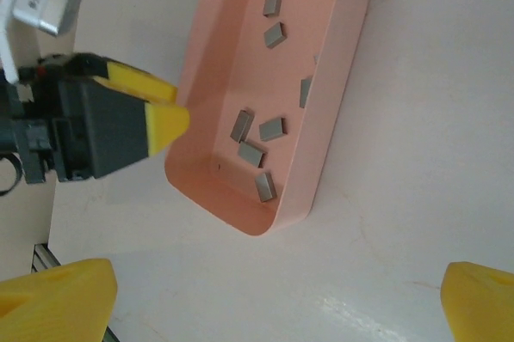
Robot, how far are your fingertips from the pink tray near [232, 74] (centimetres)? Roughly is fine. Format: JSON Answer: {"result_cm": 23}
